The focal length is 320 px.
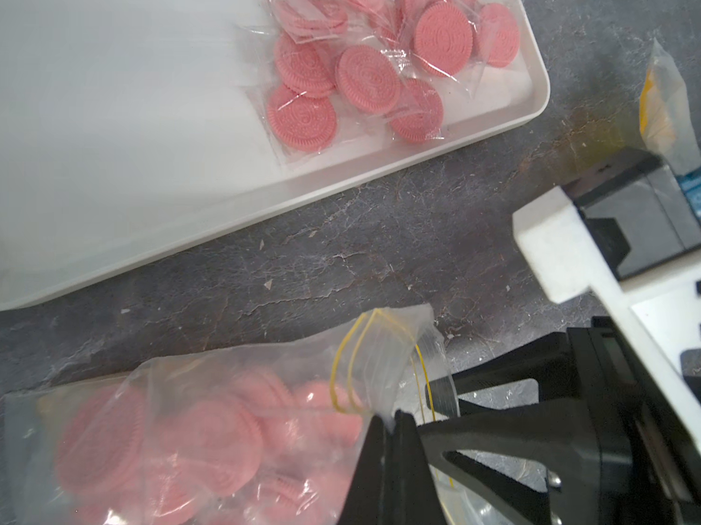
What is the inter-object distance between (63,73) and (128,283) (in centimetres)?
11.4

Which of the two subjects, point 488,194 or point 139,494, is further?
point 488,194

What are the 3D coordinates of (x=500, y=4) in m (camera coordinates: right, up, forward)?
(0.117, 0.188, 0.228)

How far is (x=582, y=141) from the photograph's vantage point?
0.276 metres

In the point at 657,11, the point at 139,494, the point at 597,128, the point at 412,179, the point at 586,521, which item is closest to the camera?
the point at 586,521

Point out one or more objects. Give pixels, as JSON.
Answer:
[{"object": "bag", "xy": [227, 420]}]

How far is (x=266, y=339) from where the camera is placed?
20.9cm

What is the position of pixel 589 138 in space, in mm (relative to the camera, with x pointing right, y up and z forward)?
(234, 113, 278)

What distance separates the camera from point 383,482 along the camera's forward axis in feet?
0.225

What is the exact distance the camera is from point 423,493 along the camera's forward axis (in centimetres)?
6.5

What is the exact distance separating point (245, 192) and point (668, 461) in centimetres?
23.1

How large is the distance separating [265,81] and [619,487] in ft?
0.869

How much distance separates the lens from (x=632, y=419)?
0.110 meters

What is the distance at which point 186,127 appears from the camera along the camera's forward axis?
8.04 inches

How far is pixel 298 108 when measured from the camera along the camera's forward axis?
0.210 m

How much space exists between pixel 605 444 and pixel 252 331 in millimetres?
185

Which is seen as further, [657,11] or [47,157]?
[657,11]

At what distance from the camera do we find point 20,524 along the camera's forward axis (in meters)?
0.180
